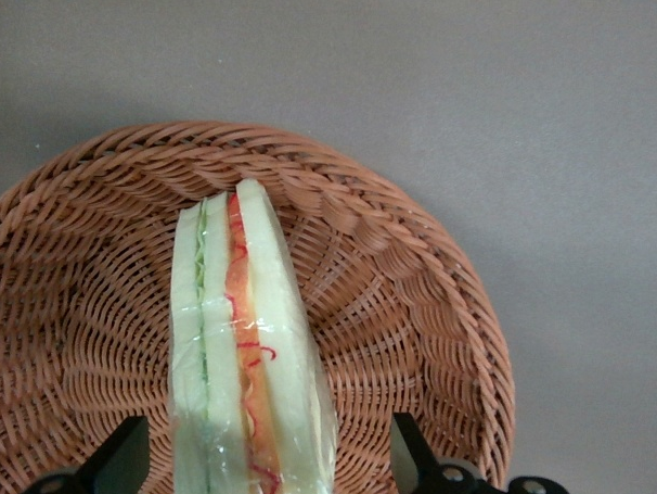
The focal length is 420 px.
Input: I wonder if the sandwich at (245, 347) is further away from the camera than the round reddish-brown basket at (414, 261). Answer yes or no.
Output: no
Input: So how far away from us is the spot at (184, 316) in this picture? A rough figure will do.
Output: 7 inches
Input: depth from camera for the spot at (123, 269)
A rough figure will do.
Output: 9 inches
